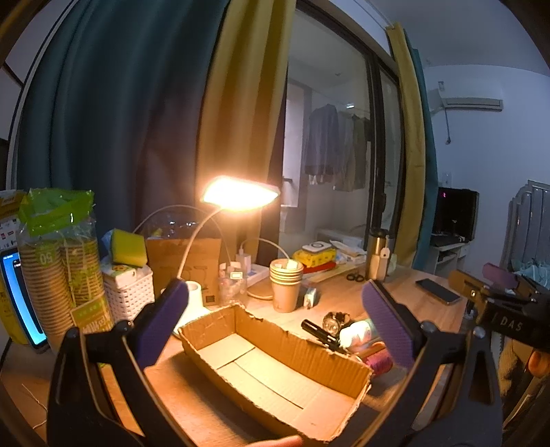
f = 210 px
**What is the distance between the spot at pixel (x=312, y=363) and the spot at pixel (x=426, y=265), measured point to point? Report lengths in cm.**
128.8cm

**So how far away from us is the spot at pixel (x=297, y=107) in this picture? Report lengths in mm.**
1063mm

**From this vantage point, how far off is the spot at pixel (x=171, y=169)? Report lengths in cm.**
45.3cm

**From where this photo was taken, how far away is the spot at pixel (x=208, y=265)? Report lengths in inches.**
17.4in

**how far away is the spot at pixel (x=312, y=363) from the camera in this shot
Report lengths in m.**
0.252m

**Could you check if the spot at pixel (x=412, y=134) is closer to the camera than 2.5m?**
yep

